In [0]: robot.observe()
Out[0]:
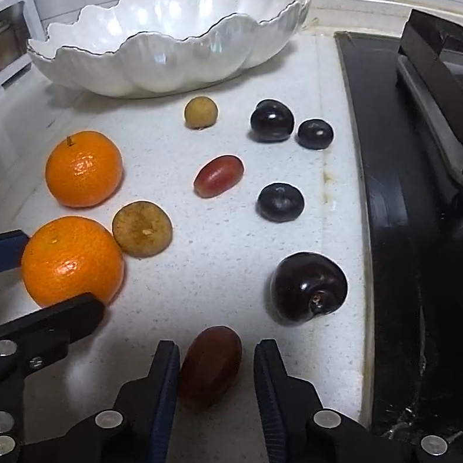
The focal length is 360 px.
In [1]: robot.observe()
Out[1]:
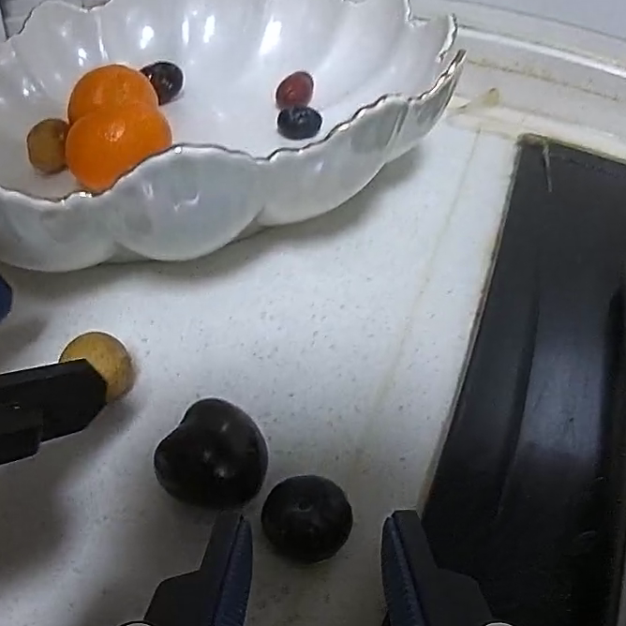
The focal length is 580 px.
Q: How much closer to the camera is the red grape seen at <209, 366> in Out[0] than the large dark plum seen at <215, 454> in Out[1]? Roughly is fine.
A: 22 mm
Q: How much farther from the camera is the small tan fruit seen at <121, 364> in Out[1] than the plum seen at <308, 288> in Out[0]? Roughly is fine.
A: 41 mm
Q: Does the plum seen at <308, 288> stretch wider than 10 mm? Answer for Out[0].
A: Yes
